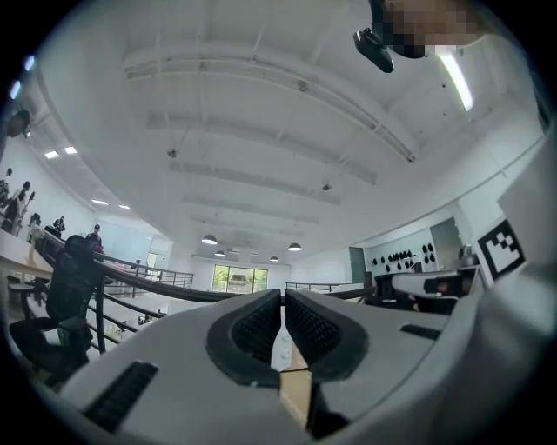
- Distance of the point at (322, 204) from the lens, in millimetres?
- 4515 millimetres
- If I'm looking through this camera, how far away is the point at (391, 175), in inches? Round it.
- 113 inches
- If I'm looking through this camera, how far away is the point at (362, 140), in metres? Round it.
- 2.18 metres
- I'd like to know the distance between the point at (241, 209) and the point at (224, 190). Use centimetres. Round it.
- 98 centimetres
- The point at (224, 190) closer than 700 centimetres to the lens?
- yes
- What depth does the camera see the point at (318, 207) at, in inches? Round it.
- 184 inches
